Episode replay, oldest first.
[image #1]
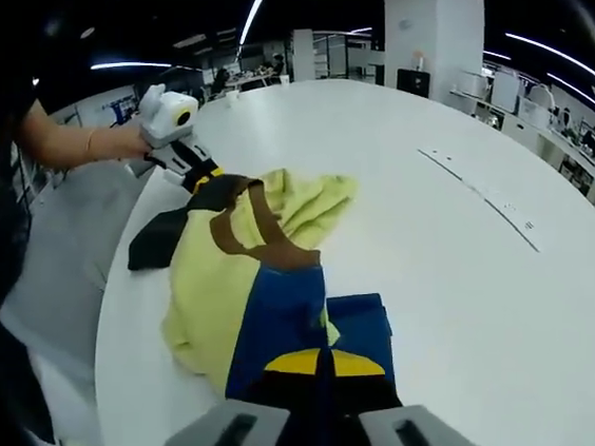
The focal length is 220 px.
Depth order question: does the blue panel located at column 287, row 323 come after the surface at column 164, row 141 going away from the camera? no
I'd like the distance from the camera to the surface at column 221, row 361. 11.9 cm
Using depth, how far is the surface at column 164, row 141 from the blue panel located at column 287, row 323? 27.8 cm
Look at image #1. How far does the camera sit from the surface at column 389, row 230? 22.4 cm
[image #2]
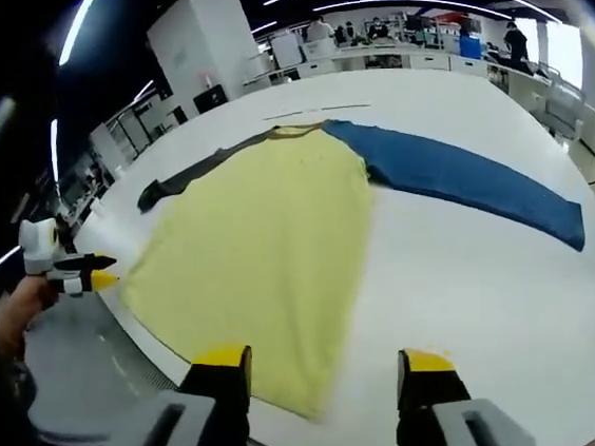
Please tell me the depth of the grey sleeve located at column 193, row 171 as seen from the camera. 46.9 cm
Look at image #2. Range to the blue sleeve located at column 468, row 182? 20.1 cm
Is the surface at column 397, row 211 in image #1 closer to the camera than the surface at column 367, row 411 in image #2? no
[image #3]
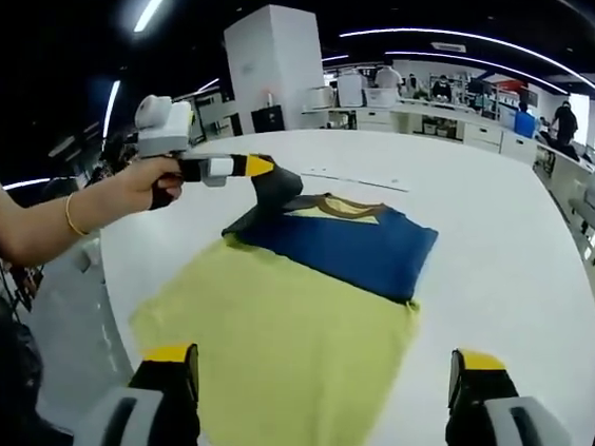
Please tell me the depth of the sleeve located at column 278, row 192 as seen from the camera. 32.5 cm
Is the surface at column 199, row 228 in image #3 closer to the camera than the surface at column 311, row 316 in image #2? no
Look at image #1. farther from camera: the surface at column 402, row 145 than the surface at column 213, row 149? no
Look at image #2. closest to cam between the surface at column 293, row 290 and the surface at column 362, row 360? the surface at column 362, row 360
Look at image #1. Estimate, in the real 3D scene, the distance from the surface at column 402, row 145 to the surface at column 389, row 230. 25.8 cm
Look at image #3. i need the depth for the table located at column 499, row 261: 23.2 cm
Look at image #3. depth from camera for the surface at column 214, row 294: 29.4 cm
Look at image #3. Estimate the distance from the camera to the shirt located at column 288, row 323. 23.5 cm
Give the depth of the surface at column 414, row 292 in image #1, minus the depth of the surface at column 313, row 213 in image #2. -7.7 cm
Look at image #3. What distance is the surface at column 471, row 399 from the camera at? 4.0 cm
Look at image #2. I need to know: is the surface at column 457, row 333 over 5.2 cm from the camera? yes
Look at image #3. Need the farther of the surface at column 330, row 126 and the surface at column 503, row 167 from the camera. the surface at column 330, row 126
